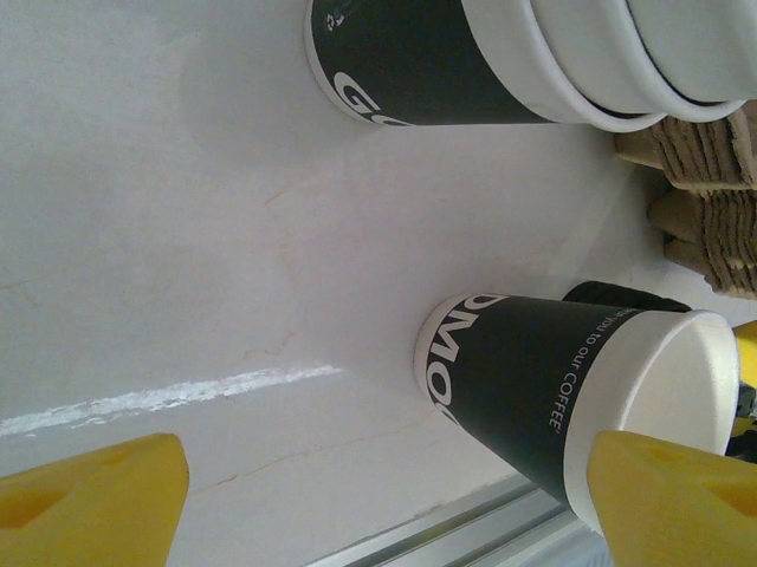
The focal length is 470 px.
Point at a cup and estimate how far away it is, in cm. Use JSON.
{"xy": [535, 375], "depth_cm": 16.6}
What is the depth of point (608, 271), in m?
0.312
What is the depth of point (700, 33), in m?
0.073
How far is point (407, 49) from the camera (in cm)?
12.3
